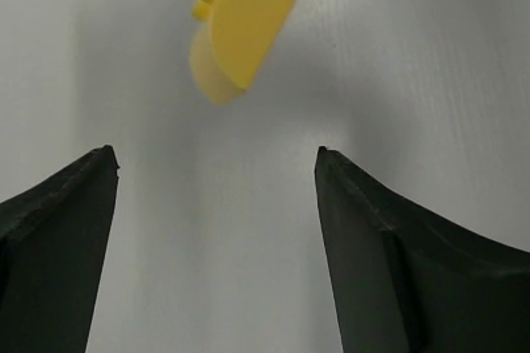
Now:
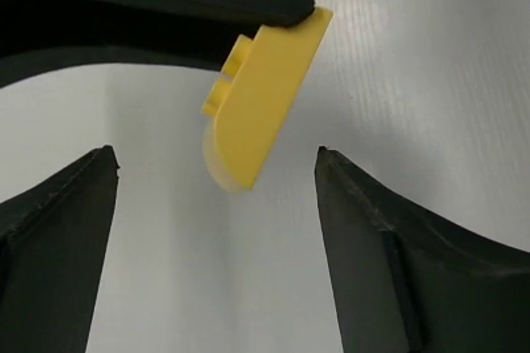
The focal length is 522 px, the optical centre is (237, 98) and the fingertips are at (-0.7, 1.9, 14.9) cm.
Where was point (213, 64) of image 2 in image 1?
out of view
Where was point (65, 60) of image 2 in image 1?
out of view
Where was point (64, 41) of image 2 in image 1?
out of view
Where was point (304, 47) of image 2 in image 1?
out of view
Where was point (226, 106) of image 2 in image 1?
[222, 4]
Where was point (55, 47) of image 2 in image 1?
out of view
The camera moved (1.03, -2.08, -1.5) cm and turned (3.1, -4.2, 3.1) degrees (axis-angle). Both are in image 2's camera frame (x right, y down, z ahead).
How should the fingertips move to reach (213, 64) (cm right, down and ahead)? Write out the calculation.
Match in image 1: out of view, so can't triangulate
Depth ≈ 19.4 cm
Right of the camera = (x - centre x) × depth / focal length = (213 - 237) × 19.4 / 522 = -0.9 cm
Down from the camera = (y - centre y) × depth / focal length = (64 - 98) × 19.4 / 522 = -1.3 cm
Offset = (right, down, depth) - fingertips = (-0.9, -1.3, 19.4) - (-0.7, 1.9, 14.9) = (-0.2, -3.2, 4.5) cm
Would the fingertips close on that exact spot? no
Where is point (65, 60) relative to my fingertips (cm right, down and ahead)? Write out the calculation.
Match in image 1: out of view, so can't triangulate
Depth ≈ 20.4 cm
Right of the camera = (x - centre x) × depth / focal length = (65 - 237) × 20.4 / 522 = -6.7 cm
Down from the camera = (y - centre y) × depth / focal length = (60 - 98) × 20.4 / 522 = -1.5 cm
Offset = (right, down, depth) - fingertips = (-6.7, -1.5, 20.4) - (-0.7, 1.9, 14.9) = (-6.0, -3.4, 5.5) cm
Would the fingertips close on that exact spot? no
